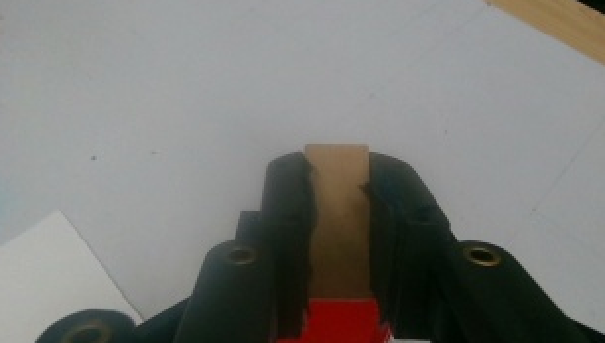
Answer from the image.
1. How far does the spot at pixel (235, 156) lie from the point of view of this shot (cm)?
25.2 cm
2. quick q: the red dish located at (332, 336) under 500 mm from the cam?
yes
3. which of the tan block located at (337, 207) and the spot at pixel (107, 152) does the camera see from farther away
the spot at pixel (107, 152)
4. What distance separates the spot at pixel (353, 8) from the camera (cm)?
33.7 cm
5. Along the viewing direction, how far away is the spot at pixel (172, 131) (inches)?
10.2 in
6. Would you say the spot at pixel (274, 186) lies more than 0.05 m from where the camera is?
yes
